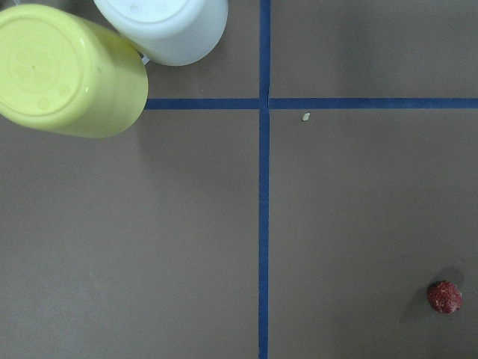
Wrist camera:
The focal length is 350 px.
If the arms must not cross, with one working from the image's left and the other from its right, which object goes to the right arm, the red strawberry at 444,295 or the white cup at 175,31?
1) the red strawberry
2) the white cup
1
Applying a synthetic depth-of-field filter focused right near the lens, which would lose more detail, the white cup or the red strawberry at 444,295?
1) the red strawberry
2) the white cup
1
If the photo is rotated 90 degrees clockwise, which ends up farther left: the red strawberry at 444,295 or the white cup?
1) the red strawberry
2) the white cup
1
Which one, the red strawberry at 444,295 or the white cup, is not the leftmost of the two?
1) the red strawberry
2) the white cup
1
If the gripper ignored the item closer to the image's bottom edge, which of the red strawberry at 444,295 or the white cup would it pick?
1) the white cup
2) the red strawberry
1
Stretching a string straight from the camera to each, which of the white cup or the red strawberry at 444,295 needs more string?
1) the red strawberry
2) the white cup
1
